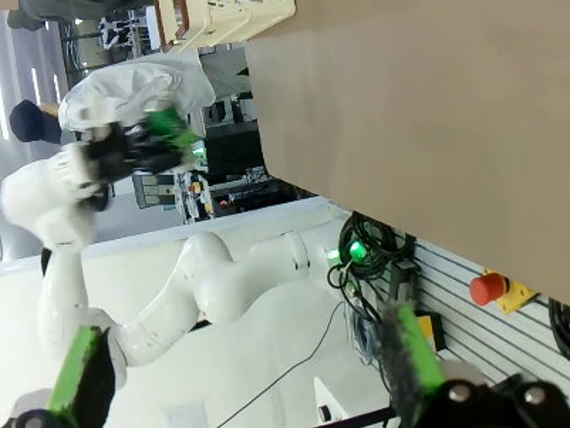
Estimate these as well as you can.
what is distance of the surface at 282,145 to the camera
1.16 meters
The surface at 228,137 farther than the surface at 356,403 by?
1.37 meters
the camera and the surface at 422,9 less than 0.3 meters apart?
no
